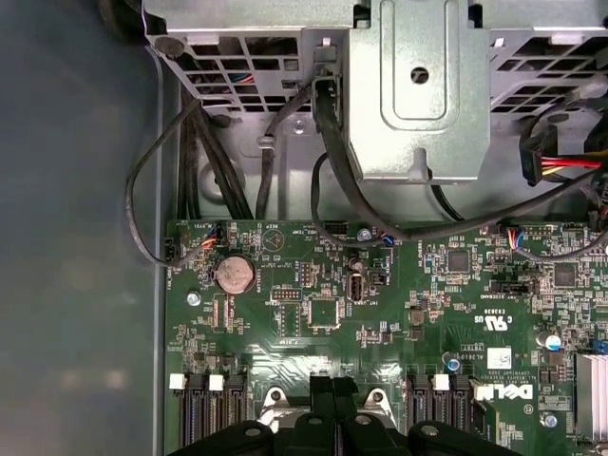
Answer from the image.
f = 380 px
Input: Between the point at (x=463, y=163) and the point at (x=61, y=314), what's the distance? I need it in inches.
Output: It's about 5.8 in.
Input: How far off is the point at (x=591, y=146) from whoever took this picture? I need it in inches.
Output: Around 6.2 in.
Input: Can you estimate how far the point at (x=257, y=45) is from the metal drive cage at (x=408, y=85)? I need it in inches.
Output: 2.4 in
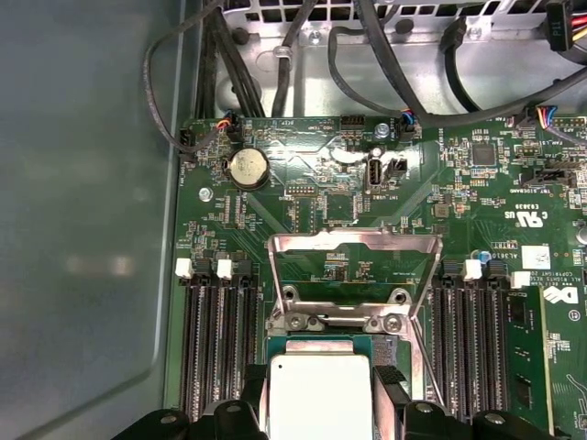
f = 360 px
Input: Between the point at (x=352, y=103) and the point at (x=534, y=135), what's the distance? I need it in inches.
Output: It's about 3.8 in.
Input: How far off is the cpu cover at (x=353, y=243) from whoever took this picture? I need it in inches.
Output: Around 7.3 in.
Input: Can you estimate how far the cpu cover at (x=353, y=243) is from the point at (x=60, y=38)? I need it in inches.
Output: 5.6 in
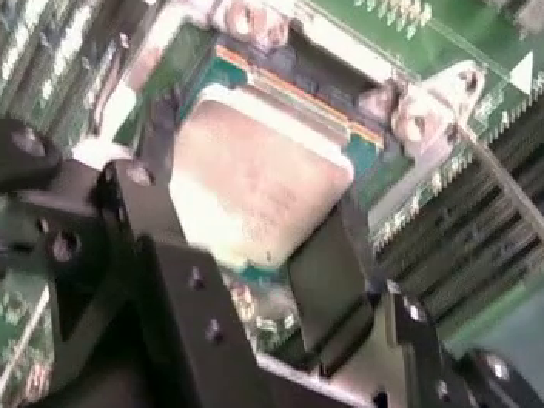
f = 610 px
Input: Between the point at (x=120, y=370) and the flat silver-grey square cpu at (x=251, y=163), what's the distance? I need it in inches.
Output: It's about 3.0 in.
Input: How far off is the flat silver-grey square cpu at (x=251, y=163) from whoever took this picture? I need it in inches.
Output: Around 5.6 in.
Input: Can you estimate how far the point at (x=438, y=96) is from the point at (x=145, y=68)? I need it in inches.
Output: 2.6 in
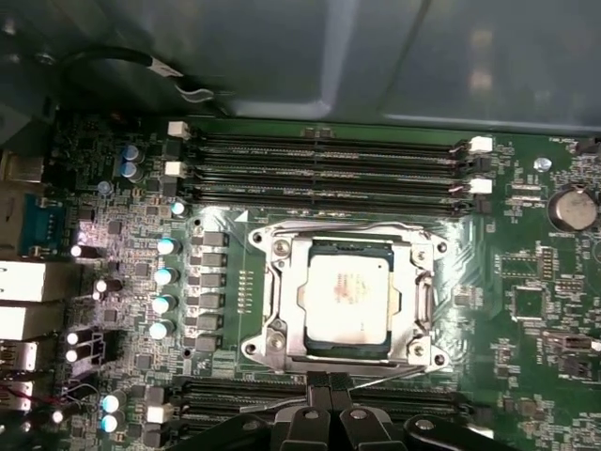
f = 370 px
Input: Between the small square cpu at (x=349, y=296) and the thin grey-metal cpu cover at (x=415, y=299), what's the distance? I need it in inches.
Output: It's about 1.3 in.
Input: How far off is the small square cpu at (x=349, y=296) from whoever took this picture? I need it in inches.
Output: Around 7.1 in.
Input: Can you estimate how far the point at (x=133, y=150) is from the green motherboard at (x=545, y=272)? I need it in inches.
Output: 8.6 in
